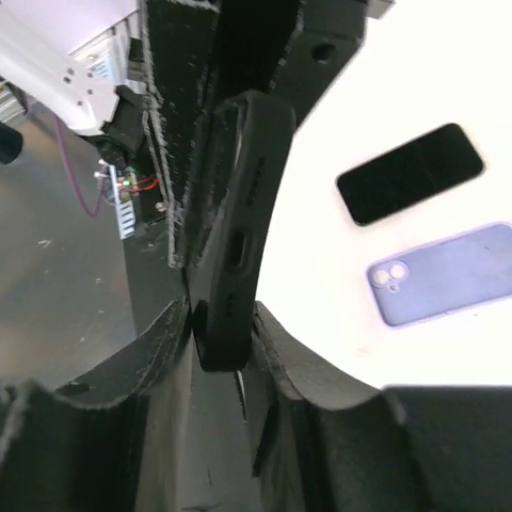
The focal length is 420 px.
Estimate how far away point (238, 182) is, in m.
0.100
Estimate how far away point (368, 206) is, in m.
0.469
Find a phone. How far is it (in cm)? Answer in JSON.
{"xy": [440, 160], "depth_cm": 45.0}
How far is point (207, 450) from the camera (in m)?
0.486
